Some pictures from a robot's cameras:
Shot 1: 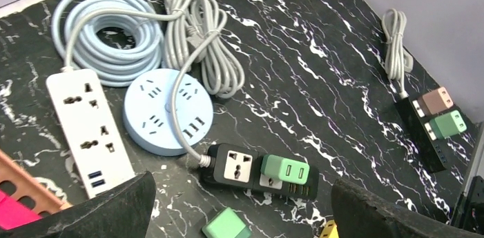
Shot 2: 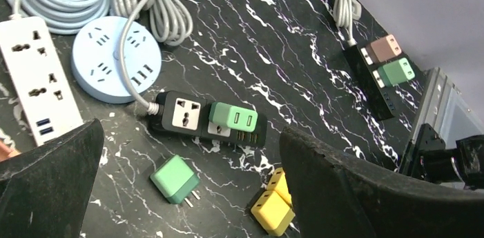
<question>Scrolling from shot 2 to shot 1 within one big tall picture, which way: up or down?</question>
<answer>up</answer>
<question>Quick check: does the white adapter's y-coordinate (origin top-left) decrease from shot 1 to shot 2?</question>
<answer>yes</answer>
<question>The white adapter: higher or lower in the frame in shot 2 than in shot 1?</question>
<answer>higher</answer>
